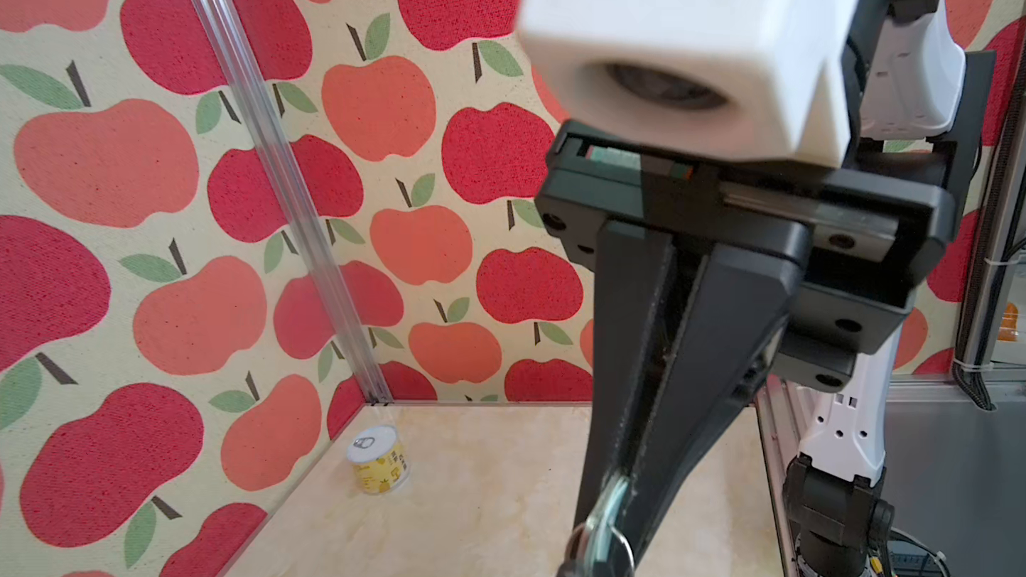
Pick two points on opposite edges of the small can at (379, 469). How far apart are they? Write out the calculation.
Actual span ≈ 9.2 cm
Edges: (367, 429), (386, 491)
Span in pixels = √((386 - 367)² + (491 - 429)²) = 65 px
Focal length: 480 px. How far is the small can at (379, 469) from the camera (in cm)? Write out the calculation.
Depth = focal length × actual span / span in pixels = 480 × 9.2 / 65 = 67.9 cm
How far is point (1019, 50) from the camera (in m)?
0.537
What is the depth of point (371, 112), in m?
0.719
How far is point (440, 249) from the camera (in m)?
0.803
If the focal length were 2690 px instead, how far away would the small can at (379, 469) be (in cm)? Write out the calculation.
Depth = focal length × actual span / span in pixels = 2690 × 9.2 / 65 = 380.7 cm
